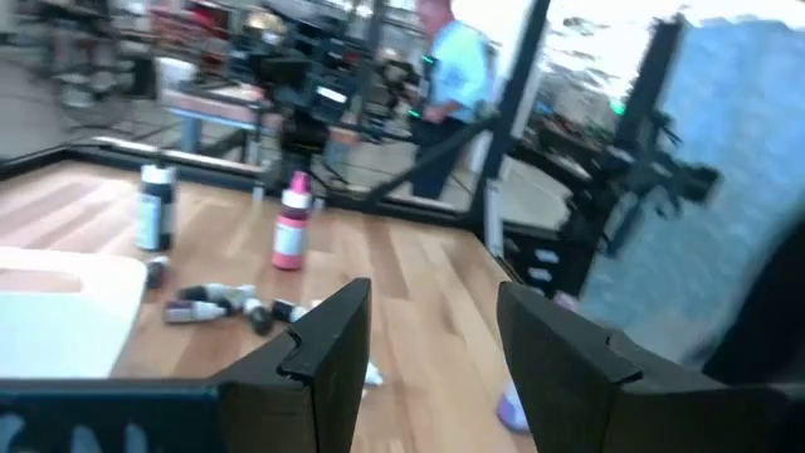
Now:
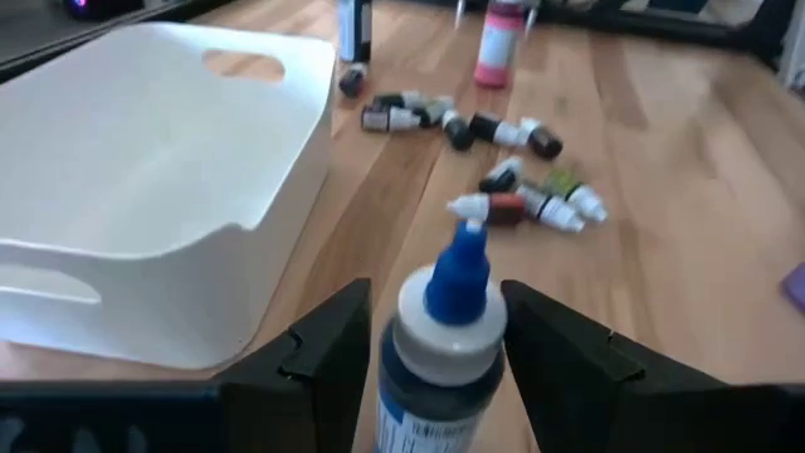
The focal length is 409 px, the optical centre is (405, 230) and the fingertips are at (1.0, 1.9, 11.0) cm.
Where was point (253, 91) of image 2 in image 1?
[51, 305]
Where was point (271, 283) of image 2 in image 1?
out of view
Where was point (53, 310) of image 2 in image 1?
out of view
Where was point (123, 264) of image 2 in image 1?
out of view
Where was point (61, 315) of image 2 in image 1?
out of view
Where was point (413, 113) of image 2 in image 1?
[217, 305]
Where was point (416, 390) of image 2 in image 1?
out of view
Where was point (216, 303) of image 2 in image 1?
out of view
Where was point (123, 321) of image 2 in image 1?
out of view
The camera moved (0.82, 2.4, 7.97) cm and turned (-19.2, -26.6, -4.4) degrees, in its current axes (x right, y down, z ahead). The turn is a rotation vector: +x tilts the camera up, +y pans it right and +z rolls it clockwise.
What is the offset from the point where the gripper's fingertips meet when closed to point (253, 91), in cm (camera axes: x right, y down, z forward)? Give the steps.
In image 1: (51, 305)
Lens distortion: small
With the camera's turn undone = (51, 305) rotated by (19.2, 26.6, 4.4) degrees = (302, 148)
Parallax in y = 148 - 91 = 57 px
Pixels from centre = 148 - 230 = -82 px
Depth = (focal length * move down - pixels from centre * move ahead) / parallax = (409 * 2.4 - (-82) * 7.97) / 57 = (981.6 - (-653.54)) / 57 = 1635.14 / 57 = 28.7 cm
Right of the camera = (x - centre x) * depth / focal length = (253 - 405) * 28.7 / 409 = -10.7 cm
Down from the camera = (y - centre y) * depth / focal length = (91 - 230) * 28.7 / 409 = -9.8 cm
From the fingertips = (right, down, depth) - fingertips = (-10.7, -9.8, 28.7) - (1.0, 1.9, 11.0) = (-11.7, -11.7, 17.7) cm
If I closed now, would that point be between the fingertips? no
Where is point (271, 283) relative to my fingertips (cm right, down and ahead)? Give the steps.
In image 1: out of view, so can't triangulate
Depth ~ 20.2 cm
Right of the camera = (x - centre x) * depth / focal length = (271 - 405) * 20.2 / 409 = -6.6 cm
Down from the camera = (y - centre y) * depth / focal length = (283 - 230) * 20.2 / 409 = 2.6 cm
From the fingertips = (right, down, depth) - fingertips = (-6.6, 2.6, 20.2) - (1.0, 1.9, 11.0) = (-7.6, 0.7, 9.2) cm
If I closed now, would that point be between the fingertips? no
